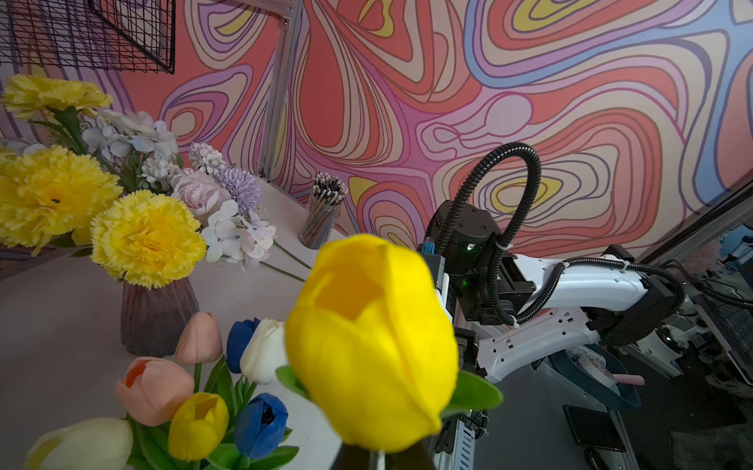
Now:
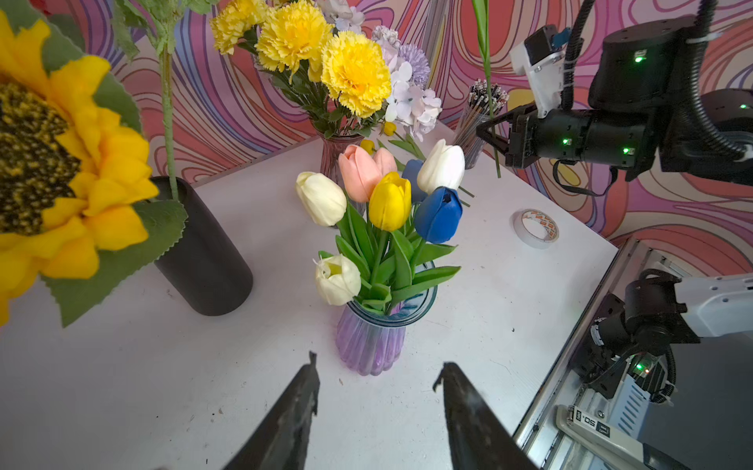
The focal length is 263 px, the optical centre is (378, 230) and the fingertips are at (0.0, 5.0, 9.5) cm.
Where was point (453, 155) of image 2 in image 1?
[277, 340]
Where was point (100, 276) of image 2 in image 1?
out of view
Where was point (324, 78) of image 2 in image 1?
[97, 256]
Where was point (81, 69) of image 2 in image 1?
out of view
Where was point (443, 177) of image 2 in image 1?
[267, 366]
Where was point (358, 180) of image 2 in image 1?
[148, 407]
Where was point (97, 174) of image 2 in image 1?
out of view
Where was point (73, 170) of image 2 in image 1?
out of view
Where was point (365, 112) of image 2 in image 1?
[169, 282]
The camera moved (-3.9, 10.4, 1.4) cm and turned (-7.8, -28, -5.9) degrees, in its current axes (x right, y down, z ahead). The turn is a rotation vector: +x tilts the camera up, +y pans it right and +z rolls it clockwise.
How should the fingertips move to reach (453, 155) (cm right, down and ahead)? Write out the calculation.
In image 1: (277, 340)
Lens distortion: small, but non-square pixels can throw off triangulation
Depth ~ 21.3 cm
Right of the camera ~ 6.1 cm
Down from the camera ~ -5.7 cm
From the fingertips = (right, down, depth) - fingertips = (6.1, -5.7, 21.3) - (0.0, 5.0, 9.5) = (6.1, -10.7, 11.8) cm
Is that point where the fingertips would close? no
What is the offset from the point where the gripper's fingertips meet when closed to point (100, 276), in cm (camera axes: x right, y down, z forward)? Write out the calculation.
In image 1: out of view, so can't triangulate
Depth ~ 12.9 cm
Right of the camera ~ -13.7 cm
Down from the camera ~ 2.1 cm
From the fingertips = (right, down, depth) - fingertips = (-13.7, 2.1, 12.9) - (0.0, 5.0, 9.5) = (-13.7, -2.9, 3.4) cm
Is that point where the fingertips would close? no
